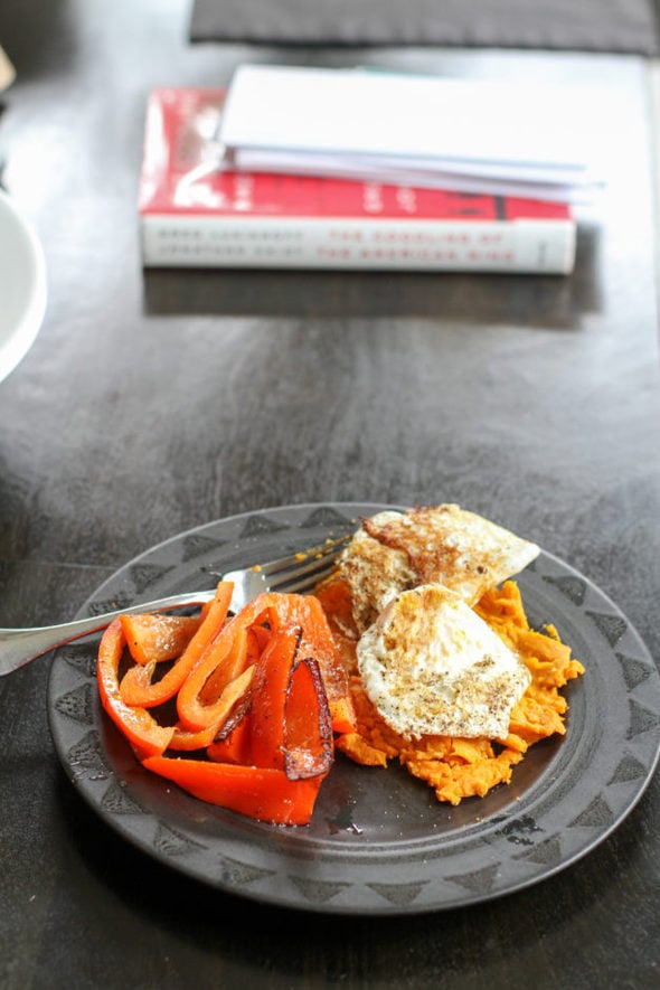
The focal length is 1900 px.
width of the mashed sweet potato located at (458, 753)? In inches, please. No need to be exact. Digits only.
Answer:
4
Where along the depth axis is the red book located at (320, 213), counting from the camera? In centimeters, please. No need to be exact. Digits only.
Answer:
110
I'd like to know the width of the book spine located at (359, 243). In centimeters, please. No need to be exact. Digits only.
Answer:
3
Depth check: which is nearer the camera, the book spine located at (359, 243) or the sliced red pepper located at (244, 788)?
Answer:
sliced red pepper
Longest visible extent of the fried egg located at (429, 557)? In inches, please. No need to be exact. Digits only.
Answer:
3
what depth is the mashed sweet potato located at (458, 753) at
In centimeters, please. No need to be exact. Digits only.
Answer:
74
